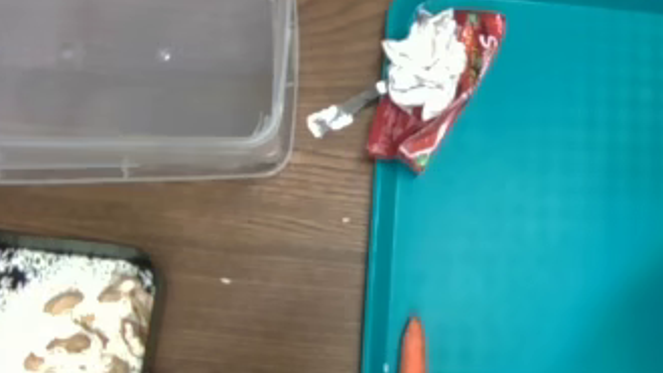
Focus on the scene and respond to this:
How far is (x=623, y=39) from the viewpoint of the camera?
487 mm

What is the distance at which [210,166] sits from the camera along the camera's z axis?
47.6cm

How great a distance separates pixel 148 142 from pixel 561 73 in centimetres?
29.9

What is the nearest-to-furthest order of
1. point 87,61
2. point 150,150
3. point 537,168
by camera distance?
1. point 150,150
2. point 537,168
3. point 87,61

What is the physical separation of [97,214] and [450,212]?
0.25m

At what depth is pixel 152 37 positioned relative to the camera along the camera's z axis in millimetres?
504

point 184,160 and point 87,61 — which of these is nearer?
point 184,160

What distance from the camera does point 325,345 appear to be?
18.11 inches

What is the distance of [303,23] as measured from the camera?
506mm

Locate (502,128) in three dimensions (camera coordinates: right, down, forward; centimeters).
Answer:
(12.8, -4.4, 48.0)

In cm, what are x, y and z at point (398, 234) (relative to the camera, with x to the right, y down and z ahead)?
(4.9, 3.5, 46.9)

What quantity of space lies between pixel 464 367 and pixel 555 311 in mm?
77

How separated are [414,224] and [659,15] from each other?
0.26m

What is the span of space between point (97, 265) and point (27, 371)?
8.0 centimetres

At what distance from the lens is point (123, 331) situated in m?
0.46

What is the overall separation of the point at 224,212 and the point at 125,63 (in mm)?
128

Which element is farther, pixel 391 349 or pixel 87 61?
pixel 87 61

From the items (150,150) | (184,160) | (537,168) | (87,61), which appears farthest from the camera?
(87,61)

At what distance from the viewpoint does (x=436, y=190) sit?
1.554 ft

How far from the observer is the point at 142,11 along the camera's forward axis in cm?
50.8

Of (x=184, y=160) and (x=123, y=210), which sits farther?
(x=123, y=210)

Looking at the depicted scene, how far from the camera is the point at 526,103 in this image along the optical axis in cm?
48.2

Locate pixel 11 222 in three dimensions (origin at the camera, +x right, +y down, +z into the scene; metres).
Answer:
(-0.216, 0.026, 0.489)
